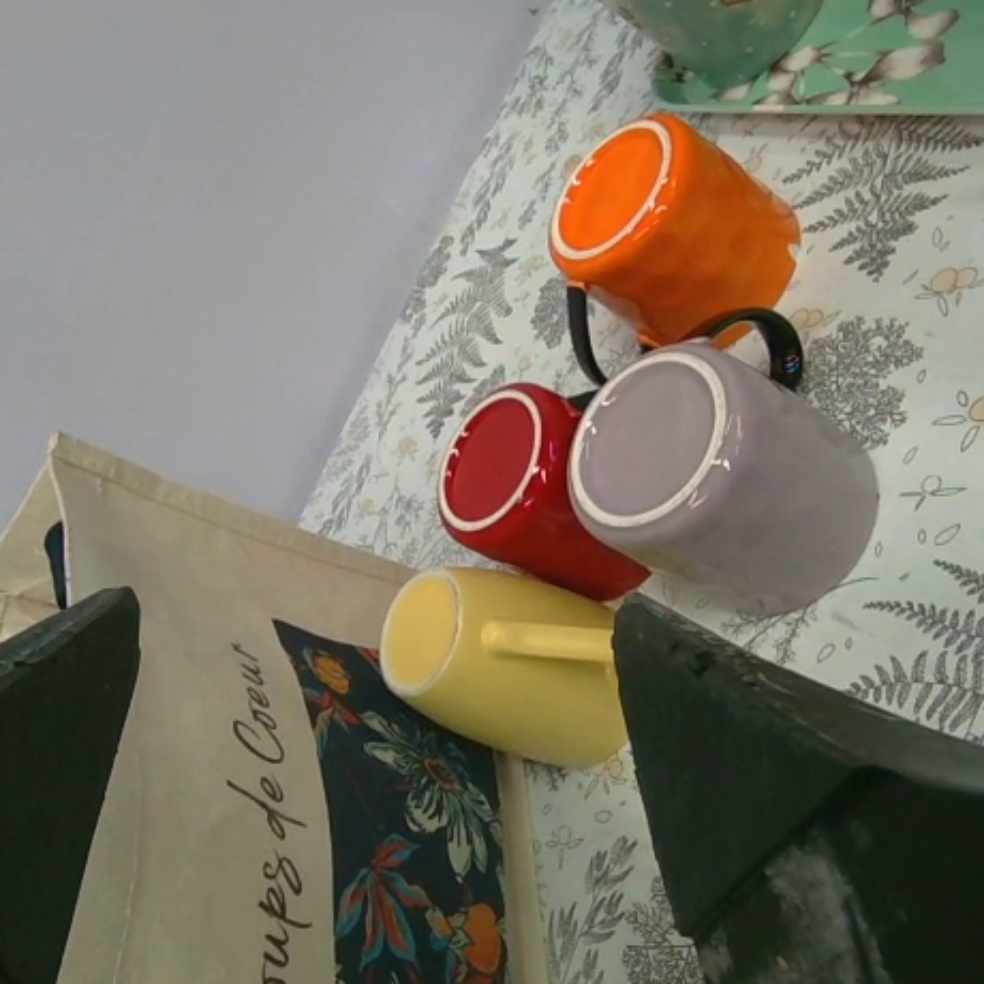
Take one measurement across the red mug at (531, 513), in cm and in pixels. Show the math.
Physical span ≈ 9.5 cm
Endpoints: (484, 403), (563, 588)
Span in the image = √((563 - 484)² + (588 - 403)²) = 201 px
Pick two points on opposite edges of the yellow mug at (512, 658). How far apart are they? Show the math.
Physical span ≈ 7.5 cm
Endpoints: (484, 744), (539, 581)
Span in the image = √((539 - 484)² + (744 - 581)²) = 172 px
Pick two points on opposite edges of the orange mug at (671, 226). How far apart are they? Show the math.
Physical span ≈ 10.5 cm
Endpoints: (554, 260), (776, 196)
Span in the image = √((776 - 554)² + (260 - 196)²) = 231 px
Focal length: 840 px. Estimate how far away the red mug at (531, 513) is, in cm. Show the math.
Depth = focal length × physical span / span in the image = 840 × 9.5 / 201 = 39.7 cm
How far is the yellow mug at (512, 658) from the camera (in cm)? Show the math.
Depth = focal length × physical span / span in the image = 840 × 7.5 / 172 = 36.6 cm
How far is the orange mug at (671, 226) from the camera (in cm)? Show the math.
Depth = focal length × physical span / span in the image = 840 × 10.5 / 231 = 38.2 cm
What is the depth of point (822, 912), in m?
0.08
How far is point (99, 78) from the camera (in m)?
0.57
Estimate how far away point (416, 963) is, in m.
0.29
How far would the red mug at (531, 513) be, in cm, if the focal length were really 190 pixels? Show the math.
Depth = focal length × physical span / span in the image = 190 × 9.5 / 201 = 9.0 cm
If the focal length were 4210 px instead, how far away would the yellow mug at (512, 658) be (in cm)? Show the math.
Depth = focal length × physical span / span in the image = 4210 × 7.5 / 172 = 183.6 cm
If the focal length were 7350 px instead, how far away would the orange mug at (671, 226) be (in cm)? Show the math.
Depth = focal length × physical span / span in the image = 7350 × 10.5 / 231 = 334.1 cm
